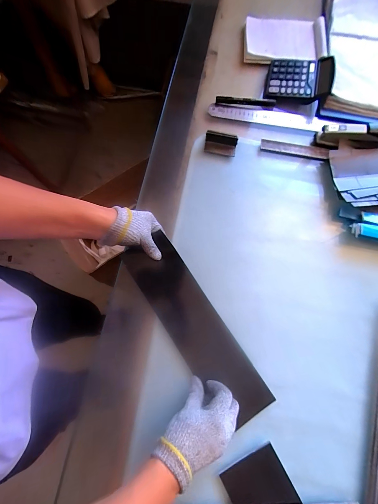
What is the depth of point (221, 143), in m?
0.52
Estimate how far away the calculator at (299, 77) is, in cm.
57.8
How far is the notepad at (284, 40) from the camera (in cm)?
64.6
